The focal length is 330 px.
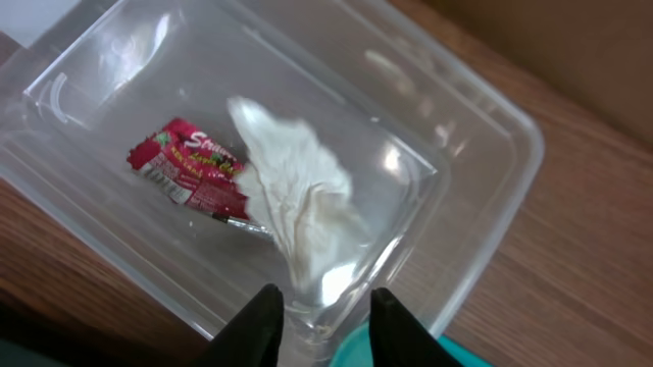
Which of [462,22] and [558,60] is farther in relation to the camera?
[462,22]

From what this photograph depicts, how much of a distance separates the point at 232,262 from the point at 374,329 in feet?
0.607

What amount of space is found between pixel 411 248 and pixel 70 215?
261 mm

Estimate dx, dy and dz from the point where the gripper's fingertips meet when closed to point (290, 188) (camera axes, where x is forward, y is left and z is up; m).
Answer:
(0.144, 0.026, 0.031)

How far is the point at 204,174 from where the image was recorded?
0.249 meters

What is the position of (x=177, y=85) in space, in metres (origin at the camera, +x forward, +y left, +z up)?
(0.267, 0.122, 0.080)

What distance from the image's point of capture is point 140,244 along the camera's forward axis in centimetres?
24.6

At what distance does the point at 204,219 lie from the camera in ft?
0.828

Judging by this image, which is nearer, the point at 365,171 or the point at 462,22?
the point at 365,171

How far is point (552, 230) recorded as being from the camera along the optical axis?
0.946ft

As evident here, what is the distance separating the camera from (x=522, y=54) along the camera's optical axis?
30.4 centimetres

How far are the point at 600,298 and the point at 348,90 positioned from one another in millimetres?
282

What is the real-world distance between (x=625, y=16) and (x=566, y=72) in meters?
0.066

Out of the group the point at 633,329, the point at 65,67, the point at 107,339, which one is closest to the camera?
the point at 107,339

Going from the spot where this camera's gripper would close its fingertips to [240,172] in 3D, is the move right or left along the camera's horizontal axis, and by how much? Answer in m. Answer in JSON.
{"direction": "left", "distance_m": 0.065}

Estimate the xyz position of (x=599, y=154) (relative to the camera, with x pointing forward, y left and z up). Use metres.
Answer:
(0.308, -0.255, 0.028)

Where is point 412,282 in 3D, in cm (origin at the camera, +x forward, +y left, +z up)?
(26.4, -6.8, -7.8)

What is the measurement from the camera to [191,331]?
0.791 feet

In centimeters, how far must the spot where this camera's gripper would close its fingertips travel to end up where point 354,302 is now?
17.1

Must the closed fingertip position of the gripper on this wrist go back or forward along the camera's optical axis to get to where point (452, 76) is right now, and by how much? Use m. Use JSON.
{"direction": "forward", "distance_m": 0.091}

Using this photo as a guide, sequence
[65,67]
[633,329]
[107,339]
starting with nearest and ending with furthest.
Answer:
[107,339], [65,67], [633,329]

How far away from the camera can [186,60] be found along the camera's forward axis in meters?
0.271

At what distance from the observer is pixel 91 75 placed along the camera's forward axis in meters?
0.259

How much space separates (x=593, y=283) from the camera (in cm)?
28.5

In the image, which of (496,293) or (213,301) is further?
(496,293)

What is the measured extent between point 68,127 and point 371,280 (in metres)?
0.261

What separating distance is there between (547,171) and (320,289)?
228mm
